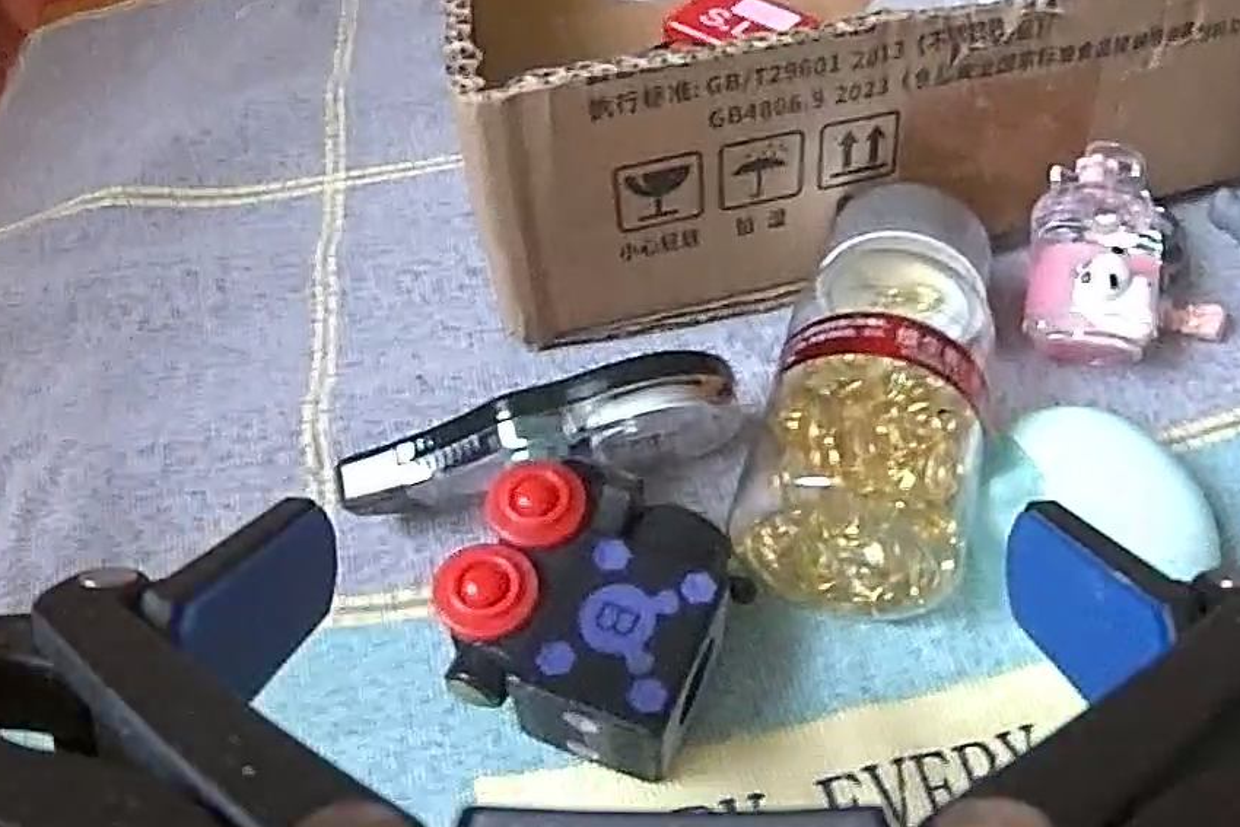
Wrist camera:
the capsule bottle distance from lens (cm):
19.9
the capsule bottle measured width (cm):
4.3
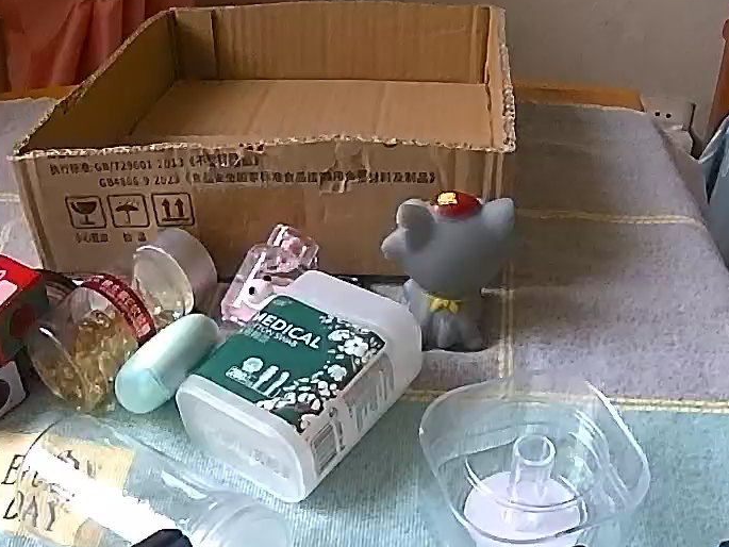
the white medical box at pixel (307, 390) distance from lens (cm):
28.6
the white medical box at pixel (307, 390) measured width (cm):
6.5
